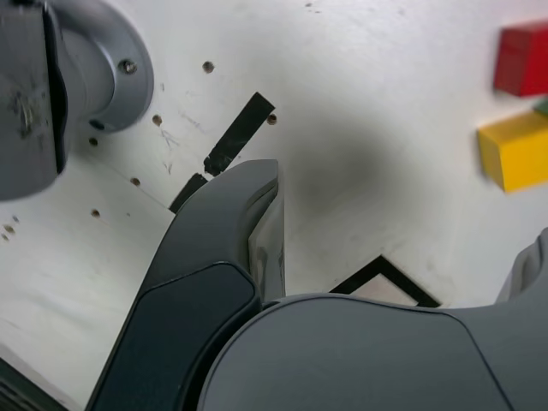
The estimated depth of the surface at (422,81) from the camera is 25 centimetres.
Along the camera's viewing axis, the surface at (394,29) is 23 centimetres out.
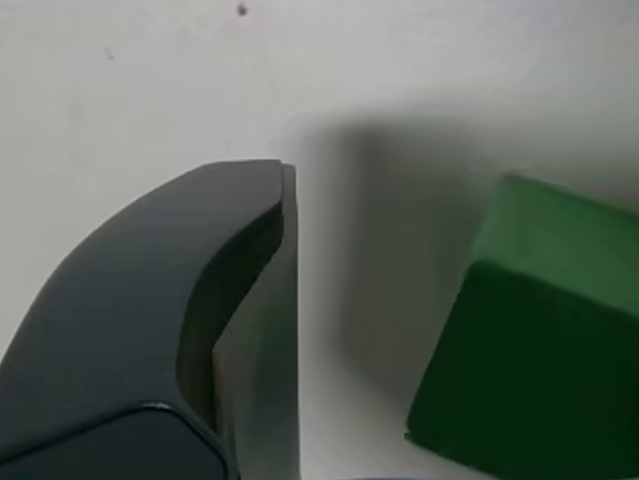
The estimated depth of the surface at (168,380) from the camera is 8 centimetres.
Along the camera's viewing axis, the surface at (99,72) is 17 centimetres out.
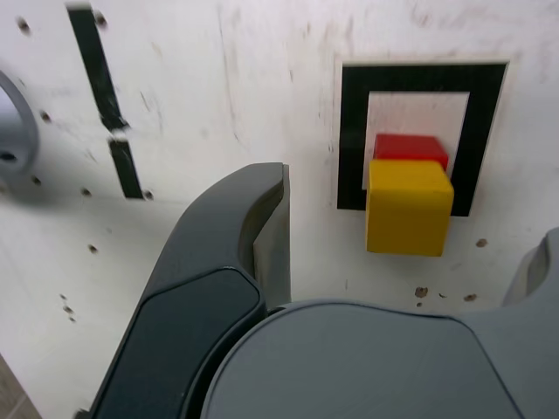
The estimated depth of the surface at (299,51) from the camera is 22 centimetres.
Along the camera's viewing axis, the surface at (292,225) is 29 centimetres out.
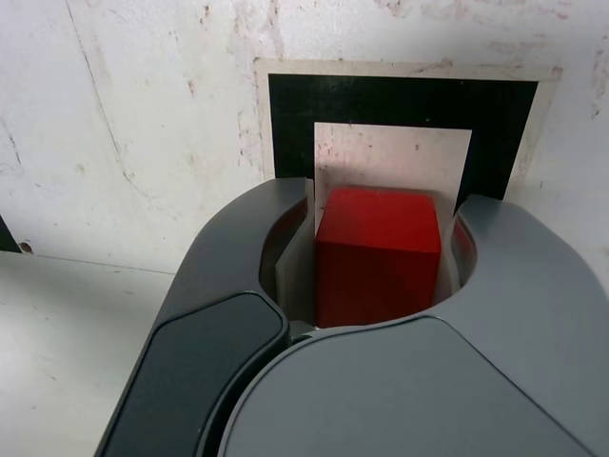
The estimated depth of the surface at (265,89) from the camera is 15 centimetres.
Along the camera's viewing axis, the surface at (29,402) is 36 centimetres out.
